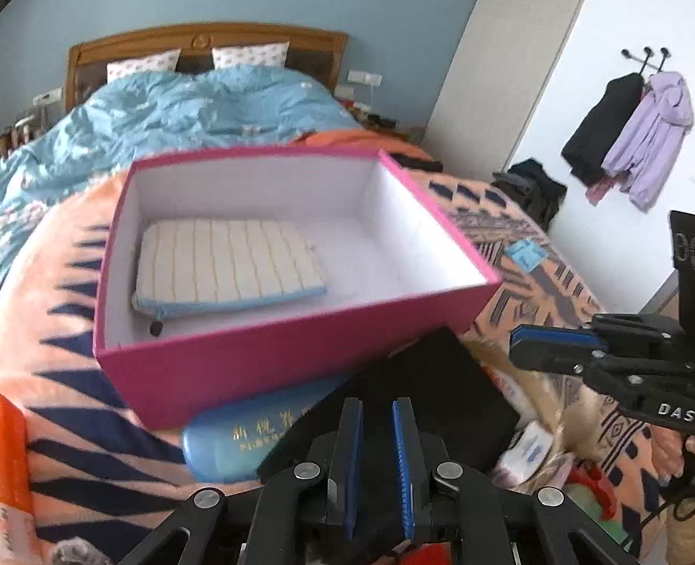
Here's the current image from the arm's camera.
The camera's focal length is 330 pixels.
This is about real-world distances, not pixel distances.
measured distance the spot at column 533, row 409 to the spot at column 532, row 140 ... 183 centimetres.
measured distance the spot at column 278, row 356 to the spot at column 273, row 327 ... 3 centimetres.
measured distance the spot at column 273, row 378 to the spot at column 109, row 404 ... 14 centimetres.
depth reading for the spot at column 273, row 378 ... 20 centimetres.
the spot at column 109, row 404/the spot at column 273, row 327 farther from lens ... The spot at column 109, row 404.
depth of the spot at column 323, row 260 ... 36 centimetres.
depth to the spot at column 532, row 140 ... 151 centimetres.
